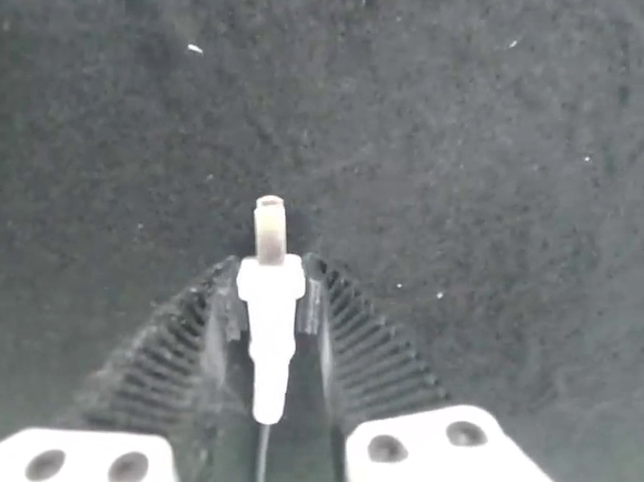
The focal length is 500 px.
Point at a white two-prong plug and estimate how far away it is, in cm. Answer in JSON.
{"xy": [268, 314], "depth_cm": 11.9}
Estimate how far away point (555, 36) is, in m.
0.127
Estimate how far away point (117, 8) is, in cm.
11.4
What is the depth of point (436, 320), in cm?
13.7
